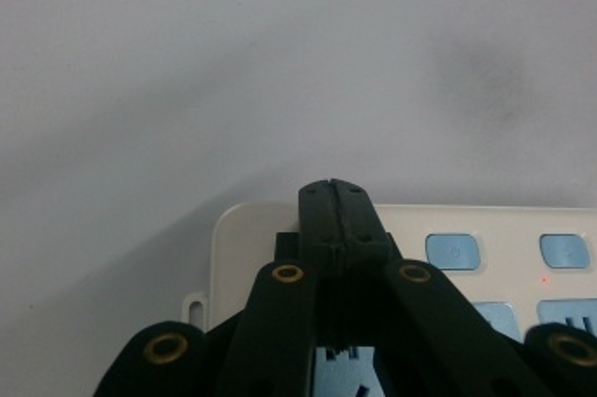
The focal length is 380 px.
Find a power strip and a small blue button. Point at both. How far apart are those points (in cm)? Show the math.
Power strip: at (544, 264), depth ≈ 12.1 cm
Small blue button: at (452, 250), depth ≈ 11.6 cm
Gap in the image plane ≈ 3.3 cm
Depth gap = 12.1 − 11.6 = 0.5 cm
Total distance = √(gap in the image plane² + depth gap²) = √(3.3² + 0.5²) = 3.3 cm
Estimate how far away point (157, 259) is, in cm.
12.8
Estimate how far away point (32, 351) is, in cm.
11.3
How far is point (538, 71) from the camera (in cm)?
19.2
